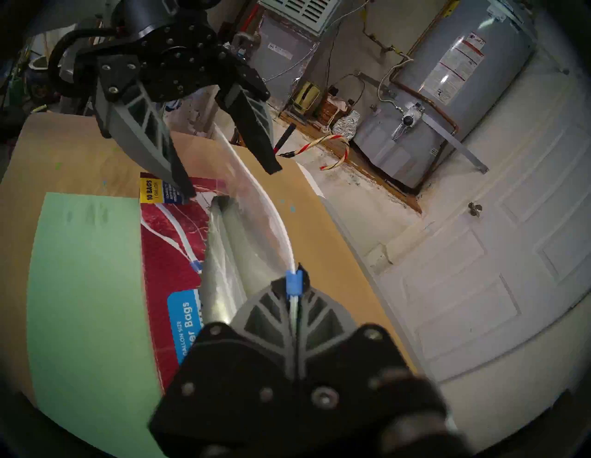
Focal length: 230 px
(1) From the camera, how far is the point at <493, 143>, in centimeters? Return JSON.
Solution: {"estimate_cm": 113.1}
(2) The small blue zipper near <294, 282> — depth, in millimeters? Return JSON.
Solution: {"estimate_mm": 105}
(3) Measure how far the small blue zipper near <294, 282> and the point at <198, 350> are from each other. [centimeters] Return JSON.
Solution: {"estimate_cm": 5.1}
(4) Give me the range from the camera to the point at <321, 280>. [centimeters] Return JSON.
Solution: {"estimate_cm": 29.9}
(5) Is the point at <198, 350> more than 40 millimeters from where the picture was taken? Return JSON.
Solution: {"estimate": true}
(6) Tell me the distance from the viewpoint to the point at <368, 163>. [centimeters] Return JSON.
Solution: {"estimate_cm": 145.1}
